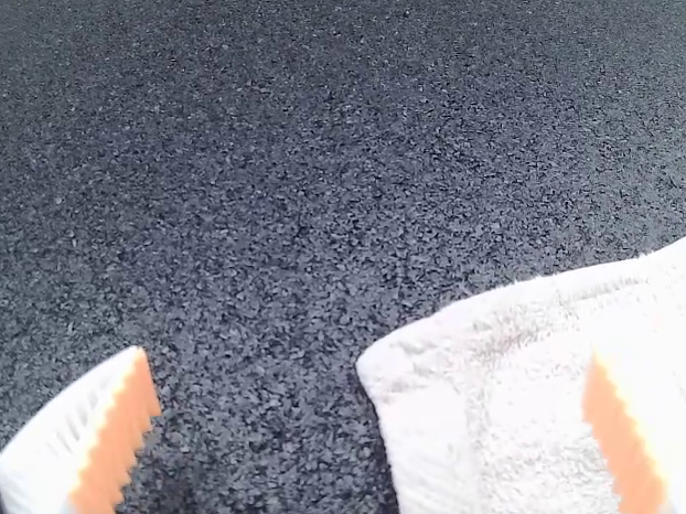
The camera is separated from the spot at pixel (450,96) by 197 millimeters.
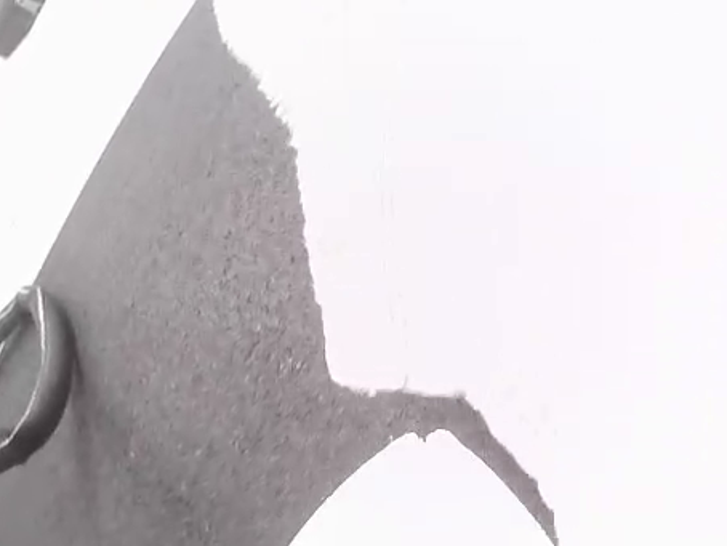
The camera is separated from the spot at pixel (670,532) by 123 millimeters.
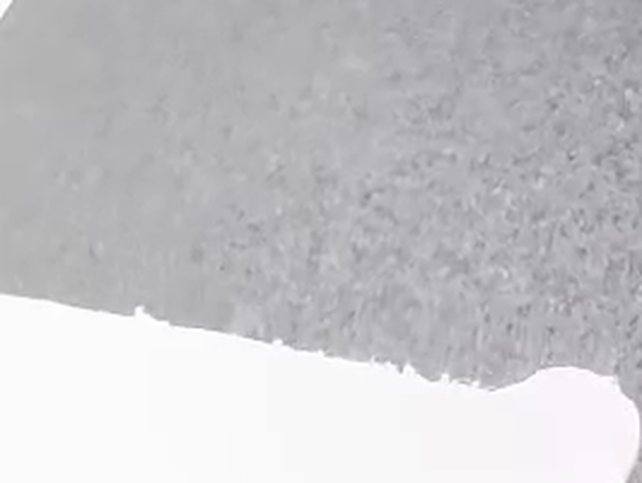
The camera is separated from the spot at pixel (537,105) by 351 millimeters.
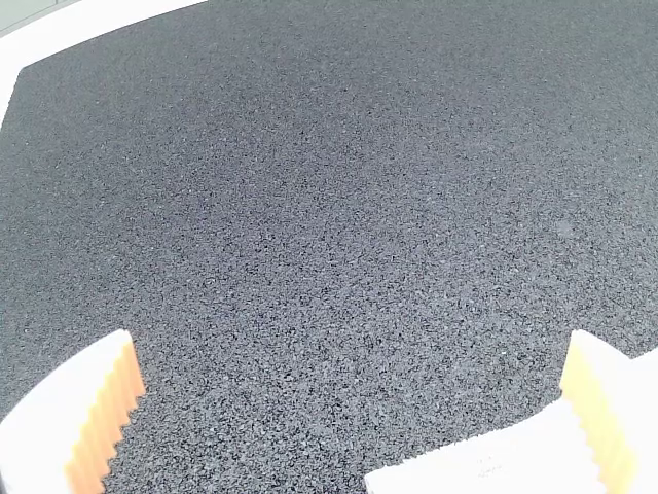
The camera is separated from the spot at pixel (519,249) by 327 millimeters.
